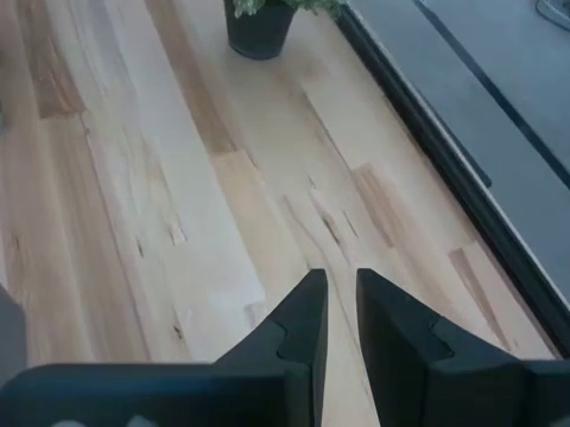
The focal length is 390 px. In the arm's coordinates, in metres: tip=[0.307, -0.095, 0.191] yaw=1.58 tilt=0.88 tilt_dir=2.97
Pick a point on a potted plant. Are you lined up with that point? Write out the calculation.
Potted plant: at (259, 18)
Where the gripper would land, going straight down: (258, 370)
Offset right in the image ≈ -0.024 m
Offset up in the image ≈ 0.341 m
Image right, in the arm's axes = (cos(yaw), sin(yaw)) = (cos(1.58), sin(1.58)) = (-0.009, 1.000)
Image up, in the arm's axes = (-sin(yaw), cos(yaw)) = (-1.000, -0.009)
Move = offset right * image right + offset up * image up = -0.024 * (-0.009, 1.000) + 0.341 * (-1.000, -0.009) = (-0.341, -0.027) m
Target = tip + move = (0.307, -0.095) + (-0.341, -0.027) = (-0.034, -0.122) m
Length of the move = sqrt((-0.341)^2 + (-0.027)^2) = 0.342 m
Lined up (within 0.02 m)? 0.342 >= 0.02, so no
